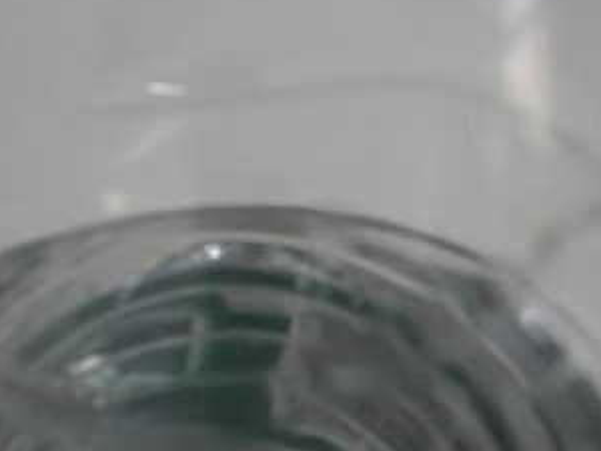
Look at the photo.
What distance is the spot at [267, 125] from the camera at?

27.7 centimetres, roughly.

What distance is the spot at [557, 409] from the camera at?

20.8 centimetres, roughly.

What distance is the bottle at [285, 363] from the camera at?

18.0 centimetres, roughly.

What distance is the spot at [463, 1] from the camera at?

34.8 centimetres, roughly.

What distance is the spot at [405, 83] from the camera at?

30.4 centimetres, roughly.

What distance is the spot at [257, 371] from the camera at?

17.7 centimetres, roughly.

